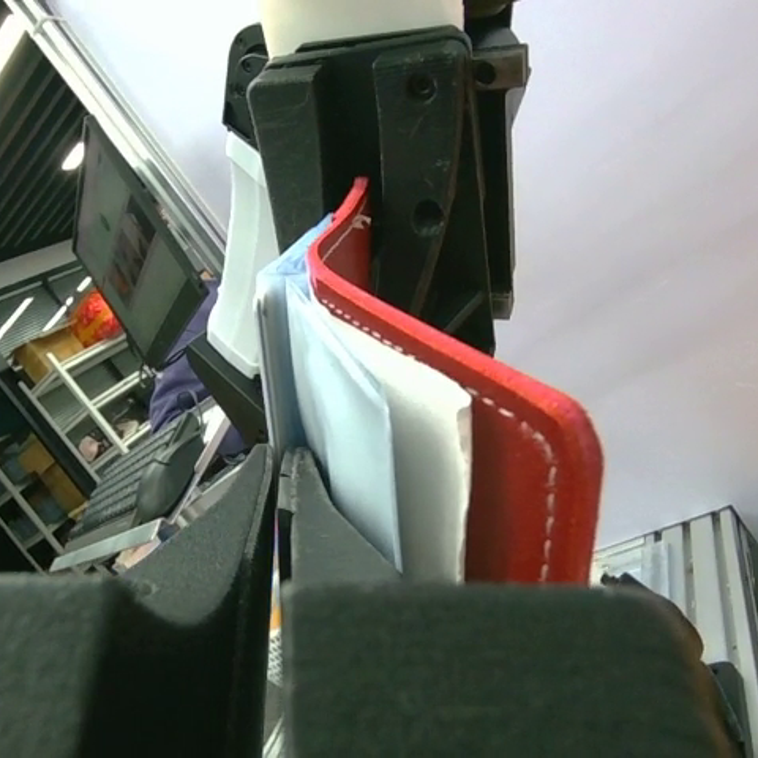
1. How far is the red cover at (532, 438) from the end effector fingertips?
79 mm.
